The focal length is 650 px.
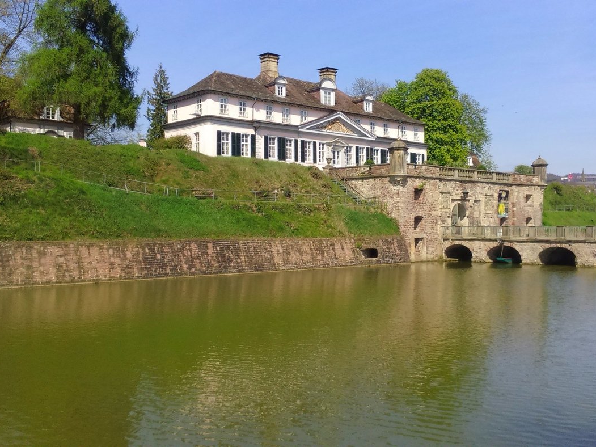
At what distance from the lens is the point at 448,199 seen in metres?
49.9

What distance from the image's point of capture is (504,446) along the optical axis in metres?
11.3

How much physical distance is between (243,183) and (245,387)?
31.3 m

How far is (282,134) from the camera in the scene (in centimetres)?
5282

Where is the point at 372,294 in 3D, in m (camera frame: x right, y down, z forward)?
(3.39, 3.20, 29.20)

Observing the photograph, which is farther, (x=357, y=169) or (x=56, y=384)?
(x=357, y=169)

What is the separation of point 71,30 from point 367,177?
23.6 metres

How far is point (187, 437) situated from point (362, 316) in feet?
40.3

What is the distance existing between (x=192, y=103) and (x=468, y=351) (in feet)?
121

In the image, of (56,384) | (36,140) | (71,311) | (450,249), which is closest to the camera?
(56,384)

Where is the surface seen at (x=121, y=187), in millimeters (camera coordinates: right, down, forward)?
(-10649, -2178, 39488)

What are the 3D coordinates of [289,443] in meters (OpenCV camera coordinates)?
(-0.15, 3.93, 11.57)

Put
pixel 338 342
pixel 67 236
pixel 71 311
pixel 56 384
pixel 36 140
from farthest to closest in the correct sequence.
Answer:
pixel 36 140 → pixel 67 236 → pixel 71 311 → pixel 338 342 → pixel 56 384

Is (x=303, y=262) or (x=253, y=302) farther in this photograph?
(x=303, y=262)

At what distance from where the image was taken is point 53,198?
32722mm

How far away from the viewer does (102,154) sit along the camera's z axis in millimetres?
41483

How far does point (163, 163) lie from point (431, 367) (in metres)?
30.6

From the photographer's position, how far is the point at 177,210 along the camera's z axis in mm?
37556

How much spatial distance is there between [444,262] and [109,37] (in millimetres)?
28975

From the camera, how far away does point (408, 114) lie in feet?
222

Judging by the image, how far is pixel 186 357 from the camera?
17.2m

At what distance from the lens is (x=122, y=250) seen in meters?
32.4
